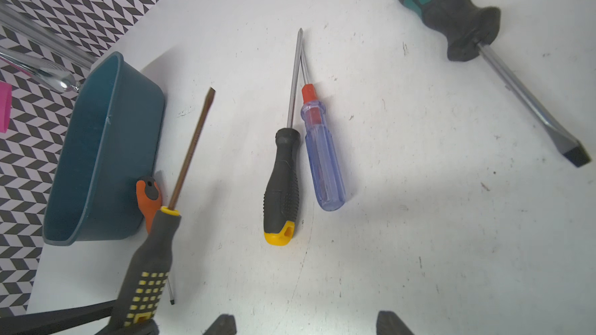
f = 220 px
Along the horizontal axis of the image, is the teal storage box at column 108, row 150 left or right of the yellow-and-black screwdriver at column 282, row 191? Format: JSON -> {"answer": "left"}
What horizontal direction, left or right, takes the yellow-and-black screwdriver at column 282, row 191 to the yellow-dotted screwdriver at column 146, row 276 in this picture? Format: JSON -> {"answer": "left"}
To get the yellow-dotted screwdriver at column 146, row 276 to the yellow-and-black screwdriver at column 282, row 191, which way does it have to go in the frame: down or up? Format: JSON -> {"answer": "up"}
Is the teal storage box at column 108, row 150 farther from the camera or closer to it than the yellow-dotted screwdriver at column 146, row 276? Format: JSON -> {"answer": "farther"}
